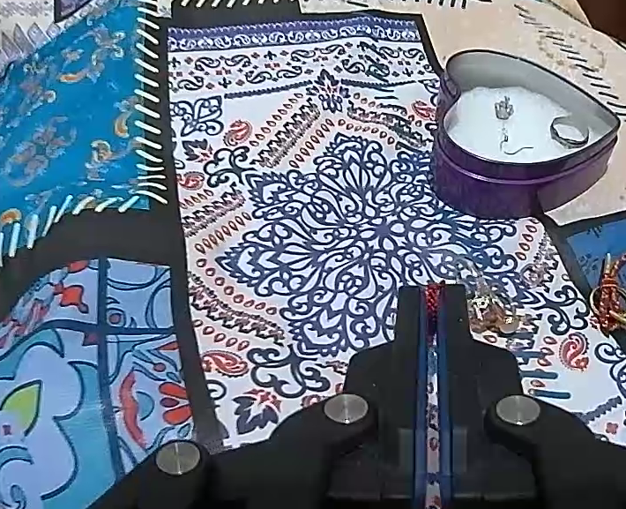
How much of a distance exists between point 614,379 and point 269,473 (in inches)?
6.72

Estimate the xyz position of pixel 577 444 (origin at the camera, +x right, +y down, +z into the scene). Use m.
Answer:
(0.037, 0.030, 0.070)

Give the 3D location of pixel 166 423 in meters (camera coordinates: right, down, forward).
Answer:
(-0.046, 0.052, 0.156)

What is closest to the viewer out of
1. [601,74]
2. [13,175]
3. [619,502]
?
[619,502]

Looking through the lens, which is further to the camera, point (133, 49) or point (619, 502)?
point (133, 49)

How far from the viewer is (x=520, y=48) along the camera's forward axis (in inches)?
13.28

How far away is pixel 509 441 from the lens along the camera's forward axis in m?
0.076

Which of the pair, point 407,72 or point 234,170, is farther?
point 407,72

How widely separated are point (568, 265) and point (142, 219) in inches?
7.41

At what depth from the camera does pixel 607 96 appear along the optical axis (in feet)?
0.997

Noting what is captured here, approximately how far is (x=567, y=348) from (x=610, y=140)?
114 millimetres

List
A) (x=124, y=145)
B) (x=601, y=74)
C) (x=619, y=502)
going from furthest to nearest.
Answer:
(x=601, y=74) → (x=124, y=145) → (x=619, y=502)

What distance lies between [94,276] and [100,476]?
7.3 centimetres

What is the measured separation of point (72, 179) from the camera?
0.782 ft

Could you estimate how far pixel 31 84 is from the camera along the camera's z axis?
0.937ft

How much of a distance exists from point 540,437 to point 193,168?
0.222 m

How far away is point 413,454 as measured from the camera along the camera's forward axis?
7.9cm

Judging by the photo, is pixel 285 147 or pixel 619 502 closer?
pixel 619 502

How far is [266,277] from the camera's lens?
0.225 meters

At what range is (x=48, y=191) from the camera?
23.0 cm

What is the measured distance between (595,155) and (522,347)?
0.107 metres

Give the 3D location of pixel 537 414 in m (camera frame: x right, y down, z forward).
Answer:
(0.034, 0.026, 0.078)

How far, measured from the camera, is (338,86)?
0.295 metres
